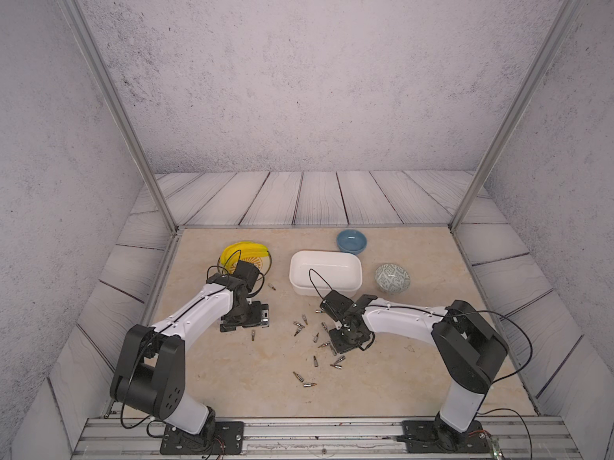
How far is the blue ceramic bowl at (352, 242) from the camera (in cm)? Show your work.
Opposite edges: (337, 242), (367, 242)
Physical size: about 11.6 cm
Size in pixels = 367 - 337 = 30 px
Focal length: about 300 px
Distance = focal length * physical size / size in pixels = 300 * 11.6 / 30 = 116.0 cm
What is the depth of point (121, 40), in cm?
77.3
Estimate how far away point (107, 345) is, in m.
0.850
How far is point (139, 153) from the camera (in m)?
0.991
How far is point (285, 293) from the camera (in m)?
1.029
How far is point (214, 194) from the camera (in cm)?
115.2
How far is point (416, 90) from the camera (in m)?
0.875
